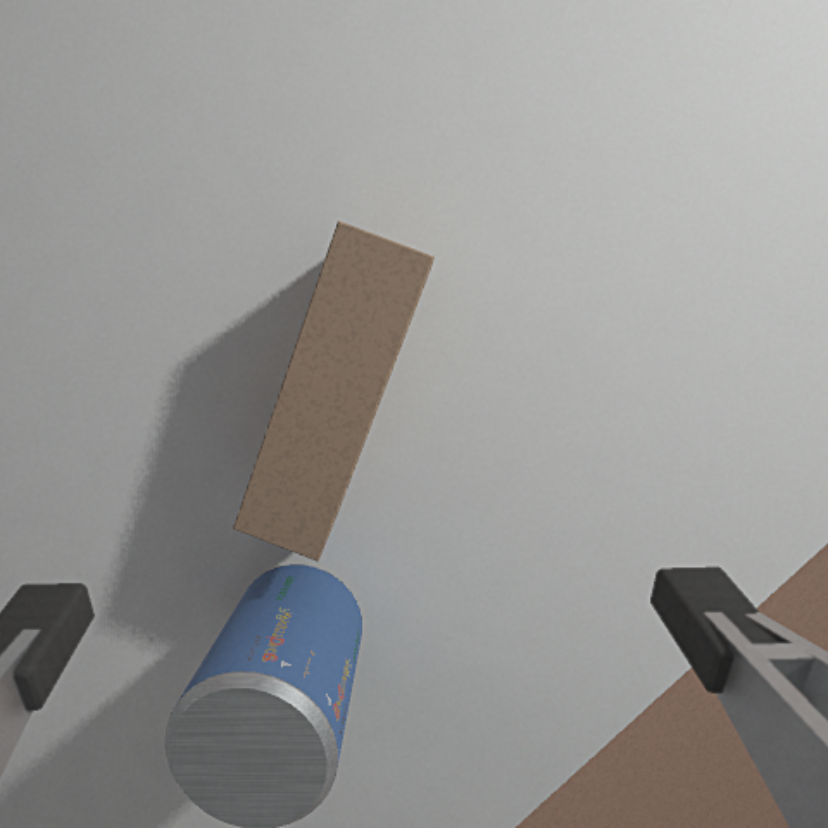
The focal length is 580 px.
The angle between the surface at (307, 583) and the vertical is 0 degrees.
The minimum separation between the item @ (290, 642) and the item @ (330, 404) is 3 centimeters.
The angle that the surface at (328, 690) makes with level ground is 90 degrees.
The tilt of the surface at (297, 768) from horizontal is 0 degrees.
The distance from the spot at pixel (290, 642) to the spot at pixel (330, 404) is 11 centimeters.
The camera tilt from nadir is 11 degrees.
